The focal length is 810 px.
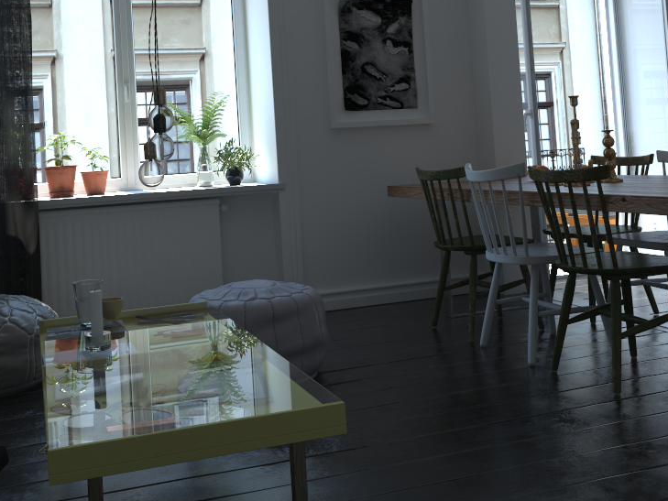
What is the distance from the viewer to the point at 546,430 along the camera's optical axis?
9.05 feet

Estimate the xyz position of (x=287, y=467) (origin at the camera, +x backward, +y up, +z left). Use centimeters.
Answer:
(-254, -64, 14)

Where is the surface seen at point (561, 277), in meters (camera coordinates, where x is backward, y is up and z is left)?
(-5.59, -0.16, -1.52)

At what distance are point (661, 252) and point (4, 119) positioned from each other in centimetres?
446

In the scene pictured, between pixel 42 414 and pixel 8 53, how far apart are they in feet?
6.25

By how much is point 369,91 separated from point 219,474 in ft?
9.57

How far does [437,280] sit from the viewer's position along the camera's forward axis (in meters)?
5.11

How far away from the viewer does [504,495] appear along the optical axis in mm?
2285

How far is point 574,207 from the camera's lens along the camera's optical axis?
10.1 ft

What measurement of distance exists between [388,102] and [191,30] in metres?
1.32

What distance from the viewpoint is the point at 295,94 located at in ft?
15.4

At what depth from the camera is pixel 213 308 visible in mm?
7622

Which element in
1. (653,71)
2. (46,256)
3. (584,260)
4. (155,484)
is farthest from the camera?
(653,71)

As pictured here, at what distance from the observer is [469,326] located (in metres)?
3.97

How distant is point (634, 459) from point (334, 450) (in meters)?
0.88

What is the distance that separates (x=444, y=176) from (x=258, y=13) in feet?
5.50

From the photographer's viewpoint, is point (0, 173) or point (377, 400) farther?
point (0, 173)

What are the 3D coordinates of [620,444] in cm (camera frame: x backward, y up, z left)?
(-260, -57, -86)

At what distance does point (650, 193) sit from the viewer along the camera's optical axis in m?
2.92

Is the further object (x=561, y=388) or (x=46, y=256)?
(x=46, y=256)

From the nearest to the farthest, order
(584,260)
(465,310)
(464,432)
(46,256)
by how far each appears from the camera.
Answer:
(464,432) → (584,260) → (46,256) → (465,310)

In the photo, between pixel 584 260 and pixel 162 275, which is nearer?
pixel 584 260

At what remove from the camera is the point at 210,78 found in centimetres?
499
